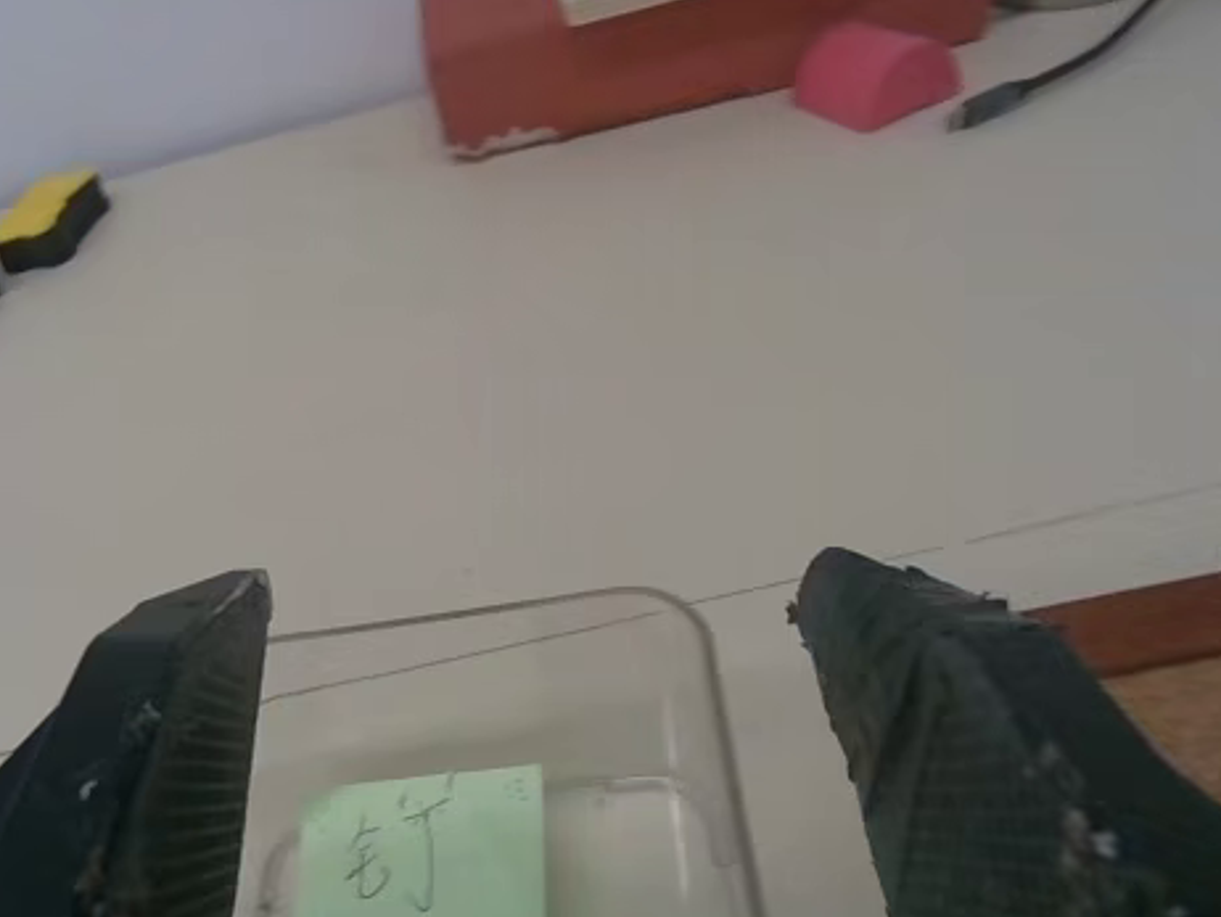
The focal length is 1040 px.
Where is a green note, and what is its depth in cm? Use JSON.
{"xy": [418, 902], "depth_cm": 21.3}
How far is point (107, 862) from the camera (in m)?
0.062
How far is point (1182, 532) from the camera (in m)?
0.234
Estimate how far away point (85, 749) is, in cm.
6.8
